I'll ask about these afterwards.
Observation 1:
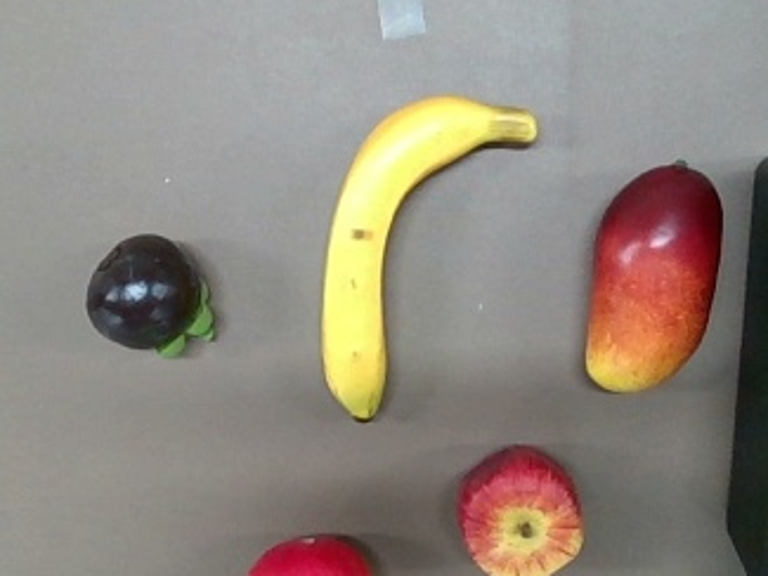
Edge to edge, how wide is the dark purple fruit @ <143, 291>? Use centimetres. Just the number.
5.7
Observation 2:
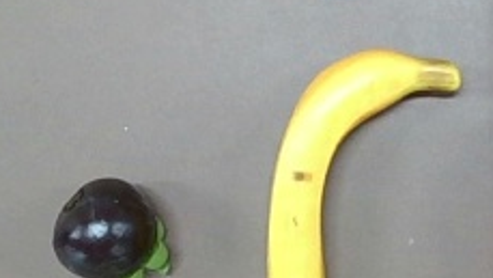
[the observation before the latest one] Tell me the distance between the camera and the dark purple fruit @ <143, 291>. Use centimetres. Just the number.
47.5
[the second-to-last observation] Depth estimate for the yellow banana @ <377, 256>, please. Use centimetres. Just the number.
48.3
